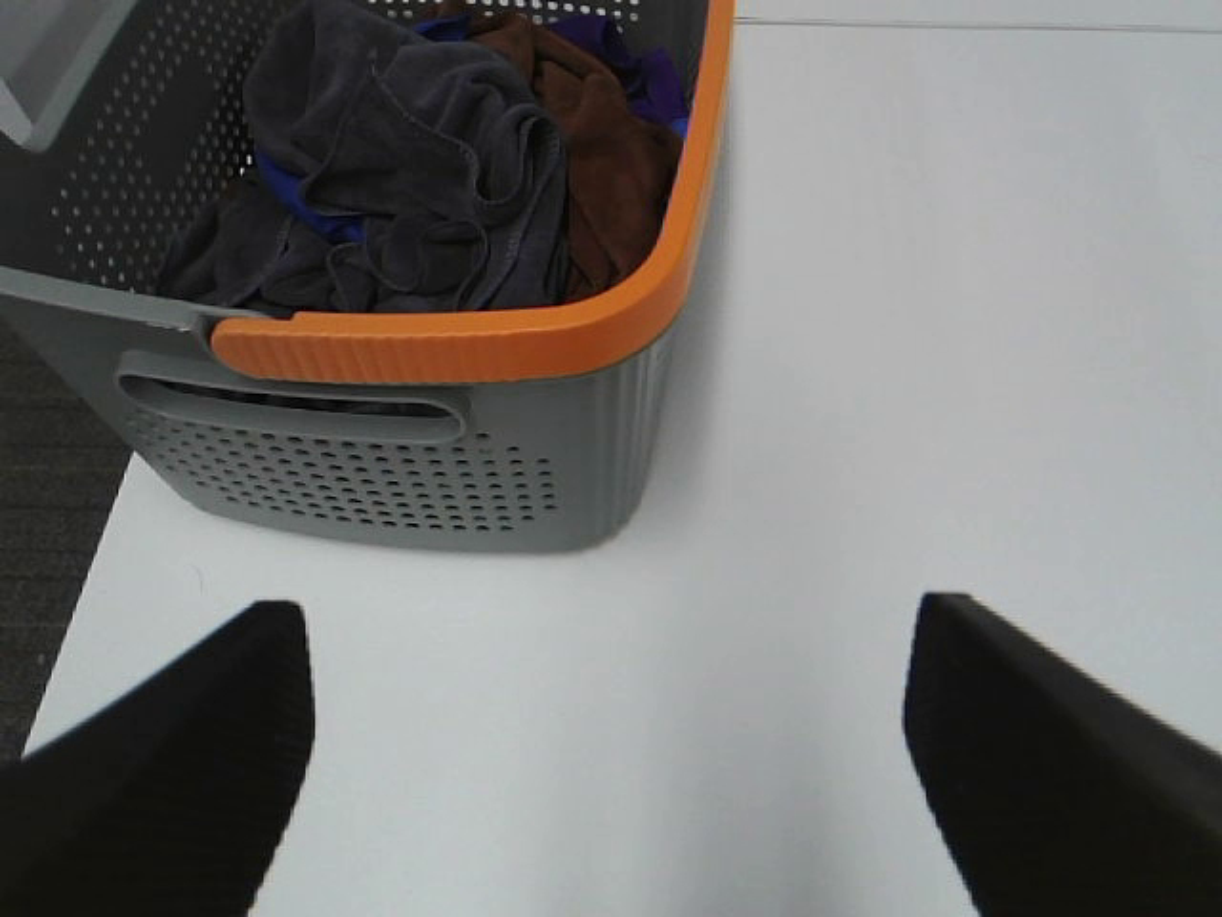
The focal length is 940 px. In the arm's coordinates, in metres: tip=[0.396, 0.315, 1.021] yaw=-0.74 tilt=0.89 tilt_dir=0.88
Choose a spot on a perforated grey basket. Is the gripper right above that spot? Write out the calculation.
Perforated grey basket: at (506, 467)
Spot straight below the gripper: (626, 871)
Gap right in the picture ≈ -0.045 m
Gap up in the picture ≈ 0.131 m
Picture right, in the arm's axes = (cos(yaw), sin(yaw)) = (cos(-0.74), sin(-0.74)) = (0.738, -0.674)
Picture up, in the arm's axes = (-sin(yaw), cos(yaw)) = (0.674, 0.738)
Move = gap right · picture right + gap up · picture up = -0.045 · (0.738, -0.674) + 0.131 · (0.674, 0.738) = (0.055, 0.127) m
New position = tip + move = (0.396, 0.315) + (0.055, 0.127) = (0.451, 0.442) m
Length of the move = √(0.055² + 0.127²) = 0.138 m
Lined up (within 0.02 m)? 0.138 ≥ 0.02, so no
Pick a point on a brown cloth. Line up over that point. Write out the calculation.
Brown cloth: at (621, 153)
Spot straight below the gripper: (626, 871)
Gap right in the picture ≈ -0.001 m
Gap up in the picture ≈ 0.316 m
Picture right, in the arm's axes = (cos(yaw), sin(yaw)) = (cos(-0.74), sin(-0.74)) = (0.738, -0.674)
Picture up, in the arm's axes = (-sin(yaw), cos(yaw)) = (0.674, 0.738)
Move = gap right · picture right + gap up · picture up = -0.001 · (0.738, -0.674) + 0.316 · (0.674, 0.738) = (0.212, 0.234) m
New position = tip + move = (0.396, 0.315) + (0.212, 0.234) = (0.608, 0.549) m
Length of the move = √(0.212² + 0.234²) = 0.316 m
Lined up before the move (within 0.02 m)? 0.316 ≥ 0.02, so no
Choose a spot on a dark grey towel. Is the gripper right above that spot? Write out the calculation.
Dark grey towel: at (417, 134)
Spot straight below the gripper: (626, 871)
Gap right in the picture ≈ -0.093 m
Gap up in the picture ≈ 0.292 m
Picture right, in the arm's axes = (cos(yaw), sin(yaw)) = (cos(-0.74), sin(-0.74)) = (0.738, -0.674)
Picture up, in the arm's axes = (-sin(yaw), cos(yaw)) = (0.674, 0.738)
Move = gap right · picture right + gap up · picture up = -0.093 · (0.738, -0.674) + 0.292 · (0.674, 0.738) = (0.128, 0.278) m
New position = tip + move = (0.396, 0.315) + (0.128, 0.278) = (0.524, 0.593) m
Length of the move = √(0.128² + 0.278²) = 0.306 m
Lined up (within 0.02 m)? 0.306 ≥ 0.02, so no
